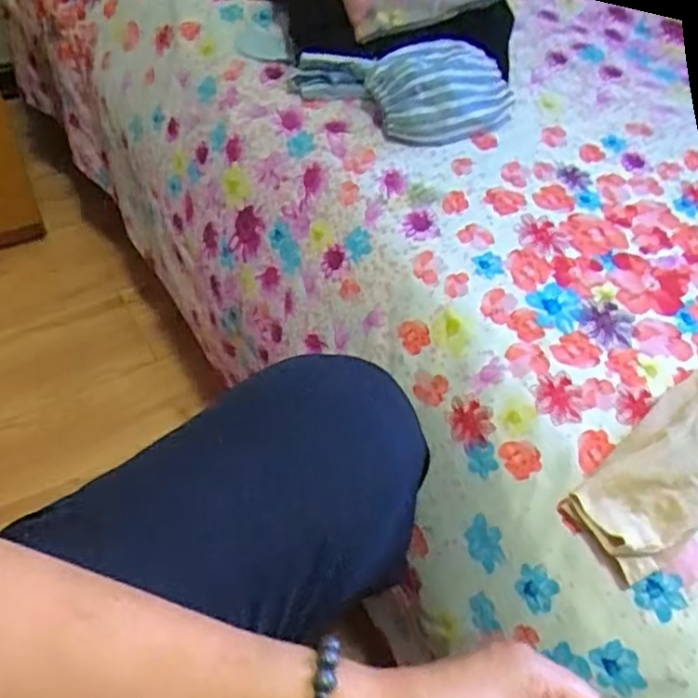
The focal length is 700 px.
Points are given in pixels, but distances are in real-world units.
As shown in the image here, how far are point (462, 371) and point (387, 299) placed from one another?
87mm

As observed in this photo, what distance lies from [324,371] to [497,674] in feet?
0.69

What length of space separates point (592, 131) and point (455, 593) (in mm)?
423

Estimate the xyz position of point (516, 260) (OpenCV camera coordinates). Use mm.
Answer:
(128, -68, 539)

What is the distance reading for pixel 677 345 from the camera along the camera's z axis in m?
0.50

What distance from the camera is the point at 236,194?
2.130 ft

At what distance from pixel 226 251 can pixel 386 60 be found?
0.23 meters

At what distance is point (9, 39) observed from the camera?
1091 millimetres

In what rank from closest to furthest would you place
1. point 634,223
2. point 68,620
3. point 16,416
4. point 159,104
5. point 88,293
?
point 68,620
point 634,223
point 159,104
point 16,416
point 88,293

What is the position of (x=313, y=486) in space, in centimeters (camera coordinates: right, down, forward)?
(-2.3, 8.7, 44.6)

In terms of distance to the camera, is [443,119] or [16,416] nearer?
[443,119]

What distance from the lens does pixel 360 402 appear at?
17.88 inches

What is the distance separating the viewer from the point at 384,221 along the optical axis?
56.5 cm

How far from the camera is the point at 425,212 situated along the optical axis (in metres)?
0.56

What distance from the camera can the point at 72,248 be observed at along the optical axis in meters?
1.11

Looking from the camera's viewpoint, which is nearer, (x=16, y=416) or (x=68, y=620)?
(x=68, y=620)

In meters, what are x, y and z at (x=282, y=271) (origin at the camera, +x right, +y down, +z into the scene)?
(-0.058, -0.068, 0.615)

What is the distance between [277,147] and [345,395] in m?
0.27

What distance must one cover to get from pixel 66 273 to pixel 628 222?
883 millimetres

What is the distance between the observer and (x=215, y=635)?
308mm

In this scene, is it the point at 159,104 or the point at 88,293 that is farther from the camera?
the point at 88,293

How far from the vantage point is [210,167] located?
0.68 metres

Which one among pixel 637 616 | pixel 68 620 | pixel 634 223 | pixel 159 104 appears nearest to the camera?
pixel 68 620
